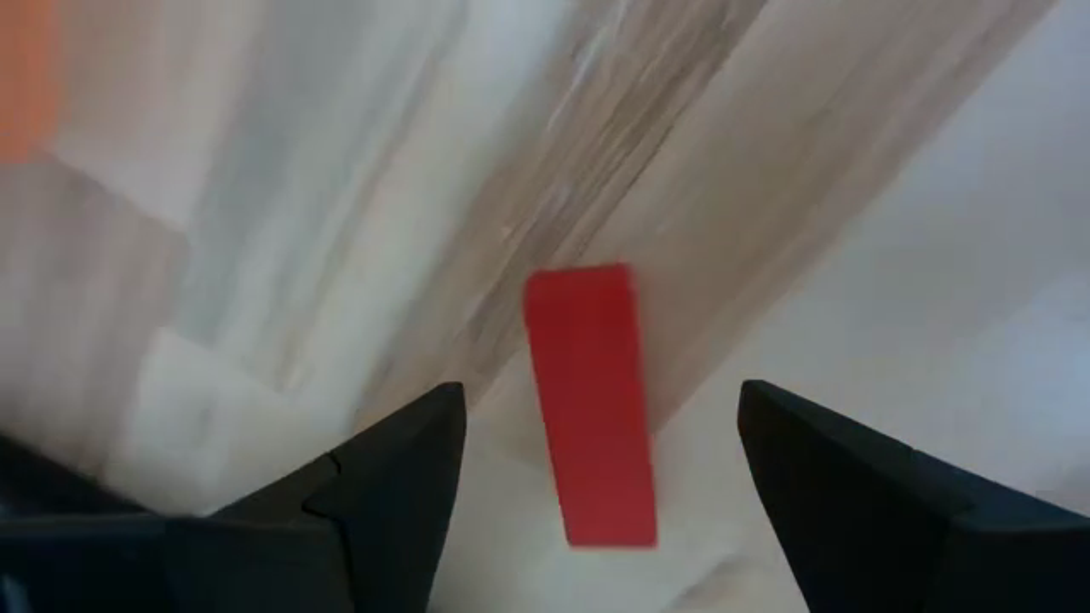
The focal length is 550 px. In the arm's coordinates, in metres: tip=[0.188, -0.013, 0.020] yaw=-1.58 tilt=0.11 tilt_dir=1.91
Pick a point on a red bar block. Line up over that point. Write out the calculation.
Red bar block: at (586, 406)
Going straight down, the gripper lands at: (603, 359)
Offset right in the image ≈ -0.003 m
Offset up in the image ≈ -0.013 m
Image right, in the arm's axes = (cos(yaw), sin(yaw)) = (cos(-1.58), sin(-1.58)) = (-0.009, -1.000)
Image up, in the arm's axes = (-sin(yaw), cos(yaw)) = (1.000, -0.009)
Move = offset right * image right + offset up * image up = -0.003 * (-0.009, -1.000) + (-0.013) * (1.000, -0.009) = (-0.013, 0.003) m
New position = tip + move = (0.188, -0.013) + (-0.013, 0.003) = (0.175, -0.010) m
Distance to move = sqrt((-0.013)^2 + 0.003^2) = 0.013 m
Lined up before the move (within 0.02 m)? 0.013 < 0.02, so yes
